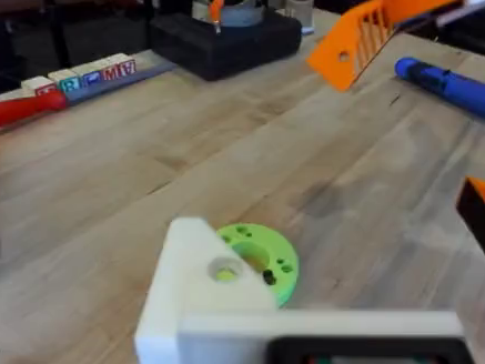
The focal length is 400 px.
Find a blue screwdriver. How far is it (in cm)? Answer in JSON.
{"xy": [456, 87], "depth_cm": 63.5}
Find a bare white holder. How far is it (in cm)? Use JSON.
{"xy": [201, 286], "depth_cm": 10.6}
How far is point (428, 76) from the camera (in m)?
0.667
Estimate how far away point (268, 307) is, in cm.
10.0
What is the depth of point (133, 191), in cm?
42.5
